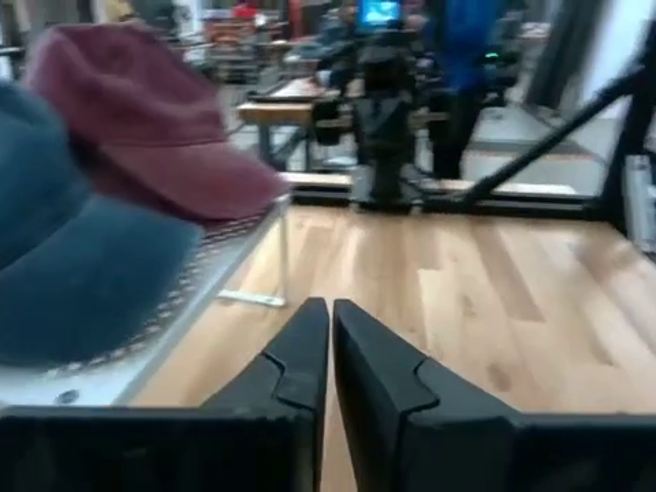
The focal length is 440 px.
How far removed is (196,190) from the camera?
35.6 centimetres

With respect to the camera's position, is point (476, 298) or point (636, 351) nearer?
point (636, 351)

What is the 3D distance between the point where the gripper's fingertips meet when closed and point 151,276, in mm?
178

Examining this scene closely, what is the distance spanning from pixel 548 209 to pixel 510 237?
0.12 m

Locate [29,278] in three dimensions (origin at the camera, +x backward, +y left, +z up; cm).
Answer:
(-22.7, 16.3, -1.8)

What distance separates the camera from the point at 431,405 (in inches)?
2.36

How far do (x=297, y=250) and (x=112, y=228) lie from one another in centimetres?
40.3

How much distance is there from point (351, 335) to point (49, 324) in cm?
21.1

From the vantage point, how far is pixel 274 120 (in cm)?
179.2

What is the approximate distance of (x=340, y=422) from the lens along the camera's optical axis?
1.248 ft

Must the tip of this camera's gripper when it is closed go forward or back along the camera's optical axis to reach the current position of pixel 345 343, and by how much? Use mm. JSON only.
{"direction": "back", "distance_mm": 19}

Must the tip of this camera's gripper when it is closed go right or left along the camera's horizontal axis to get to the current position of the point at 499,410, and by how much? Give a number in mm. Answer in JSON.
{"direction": "right", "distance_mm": 22}

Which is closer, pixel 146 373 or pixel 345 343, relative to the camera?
pixel 345 343

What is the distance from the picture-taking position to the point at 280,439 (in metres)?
0.03

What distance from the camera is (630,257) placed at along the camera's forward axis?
0.66m

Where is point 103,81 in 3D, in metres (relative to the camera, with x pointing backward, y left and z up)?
(-0.327, 0.174, 0.127)

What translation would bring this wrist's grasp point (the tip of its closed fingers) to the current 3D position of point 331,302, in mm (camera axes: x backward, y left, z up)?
(-424, -2, -48)

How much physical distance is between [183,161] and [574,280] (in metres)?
0.51

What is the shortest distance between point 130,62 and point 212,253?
0.18m

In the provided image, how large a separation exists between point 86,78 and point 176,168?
0.09 m

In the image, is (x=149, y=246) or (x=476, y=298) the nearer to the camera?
(x=149, y=246)

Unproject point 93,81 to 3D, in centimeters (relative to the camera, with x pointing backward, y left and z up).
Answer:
(-32.3, 17.9, 12.6)

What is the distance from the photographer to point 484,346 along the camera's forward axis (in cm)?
47.7

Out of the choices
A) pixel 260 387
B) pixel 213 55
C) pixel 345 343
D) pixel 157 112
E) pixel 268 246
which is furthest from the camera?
pixel 213 55

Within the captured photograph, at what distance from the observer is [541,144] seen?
736mm

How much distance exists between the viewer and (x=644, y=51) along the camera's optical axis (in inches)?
25.85

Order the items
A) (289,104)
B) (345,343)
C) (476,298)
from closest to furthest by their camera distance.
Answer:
(345,343)
(476,298)
(289,104)
